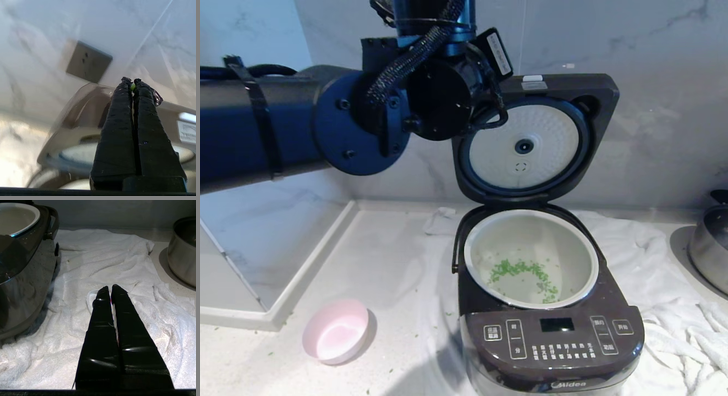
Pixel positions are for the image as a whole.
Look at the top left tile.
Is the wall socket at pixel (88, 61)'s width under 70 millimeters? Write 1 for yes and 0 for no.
0

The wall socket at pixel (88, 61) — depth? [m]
0.433 meters

